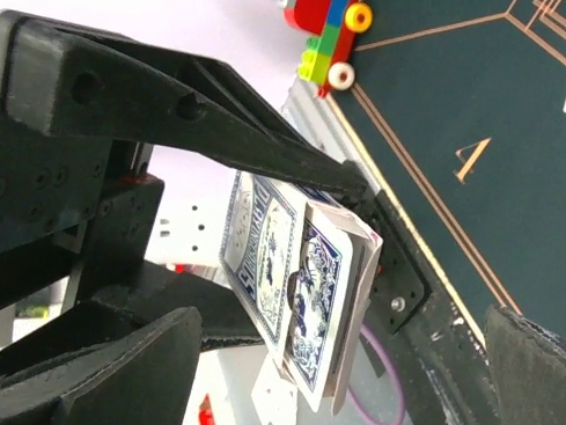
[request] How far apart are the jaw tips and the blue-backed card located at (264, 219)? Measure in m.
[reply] 0.07 metres
